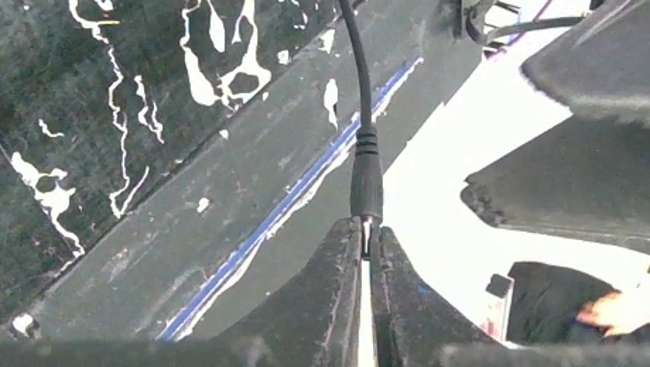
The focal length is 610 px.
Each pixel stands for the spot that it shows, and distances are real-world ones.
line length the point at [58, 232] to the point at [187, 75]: 6.6 cm.
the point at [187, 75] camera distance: 21.7 cm.
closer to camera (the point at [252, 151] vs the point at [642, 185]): The point at [642, 185].
